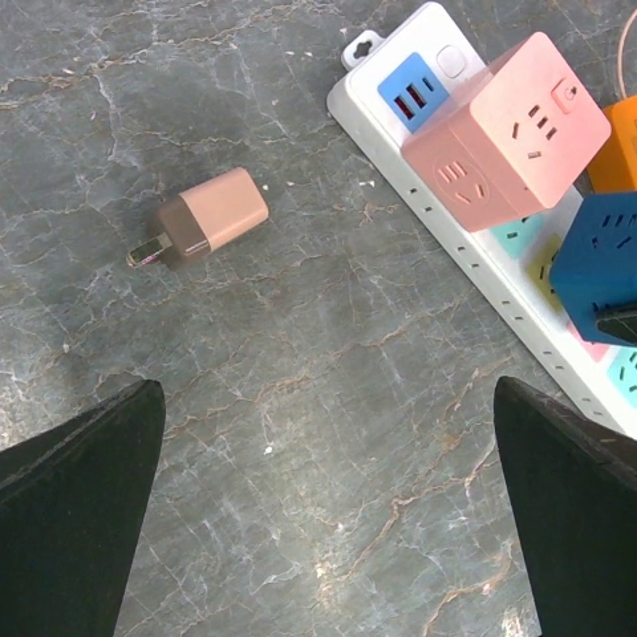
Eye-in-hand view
Which side of the photo, top or bottom, should a crop start from so that the white power strip disappears before the pink cube seen at (502,149)? bottom
Which side of the pink cube seen at (502,149), right or left, should a spoon go if it must sit between the pink cube seen at (502,149) and the white power strip in the picture? right
A hand reaching in from which edge of the photo is less likely to knock the white power strip, left or right? left
Taking image rows numbered from the top, is the row of the pink cube seen at (502,149) minus the row of the white power strip positive or negative? negative
